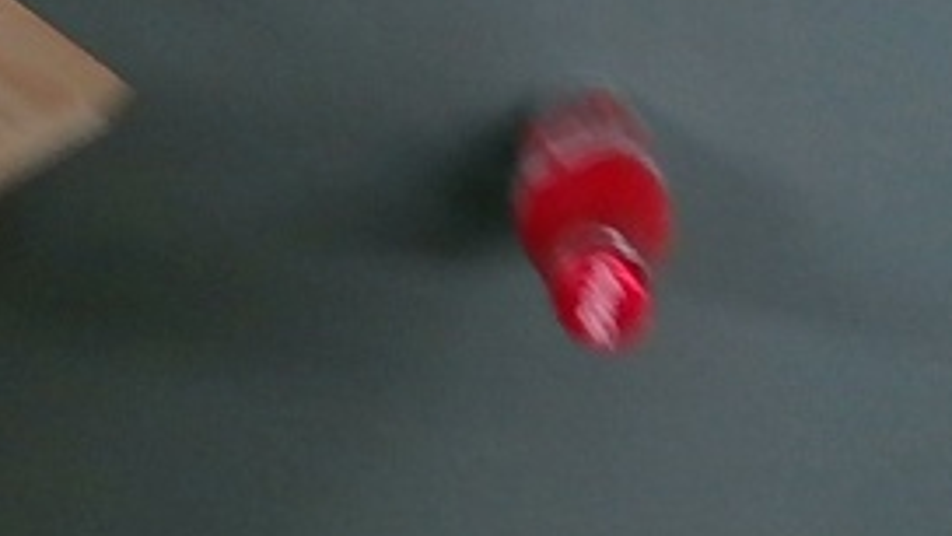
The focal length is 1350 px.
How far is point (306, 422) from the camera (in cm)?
60.5
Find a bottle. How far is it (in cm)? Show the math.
Position in the image: (589, 180)
Opposite edges: (525, 252), (668, 196)
Apparent span = √((668 - 525)² + (252 - 196)²) = 154 px
Real span ≈ 5.2 cm
Distance = focal length · real span / apparent span = 1350 · 5.2 / 154 = 45.6 cm
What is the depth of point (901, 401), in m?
0.585
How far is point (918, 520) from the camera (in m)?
0.598
